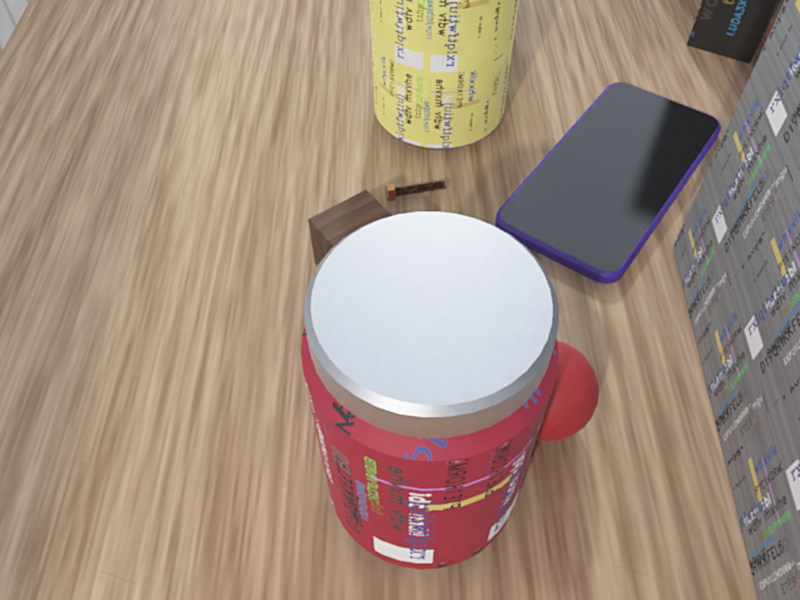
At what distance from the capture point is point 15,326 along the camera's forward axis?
323 millimetres

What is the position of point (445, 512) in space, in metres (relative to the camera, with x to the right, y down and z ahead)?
(0.013, 0.062, 0.208)

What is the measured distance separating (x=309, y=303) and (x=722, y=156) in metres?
0.200

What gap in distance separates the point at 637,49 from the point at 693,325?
0.706 ft

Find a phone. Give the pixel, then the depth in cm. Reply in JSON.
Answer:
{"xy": [609, 181], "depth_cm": 36.6}

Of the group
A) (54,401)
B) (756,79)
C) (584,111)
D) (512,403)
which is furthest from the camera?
(584,111)

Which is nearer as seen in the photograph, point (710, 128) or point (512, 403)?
point (512, 403)

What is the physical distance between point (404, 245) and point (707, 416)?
171 mm

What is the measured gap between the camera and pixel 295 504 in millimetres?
272

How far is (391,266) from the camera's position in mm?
192

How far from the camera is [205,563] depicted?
0.259 m

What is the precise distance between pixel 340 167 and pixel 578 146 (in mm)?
129

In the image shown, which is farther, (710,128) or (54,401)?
(710,128)

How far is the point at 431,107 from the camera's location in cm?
36.6

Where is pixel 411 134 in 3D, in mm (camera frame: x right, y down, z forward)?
(6, -89, 384)

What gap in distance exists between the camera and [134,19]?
1.553 feet

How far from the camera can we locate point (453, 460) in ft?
0.590

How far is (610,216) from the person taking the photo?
0.351 metres
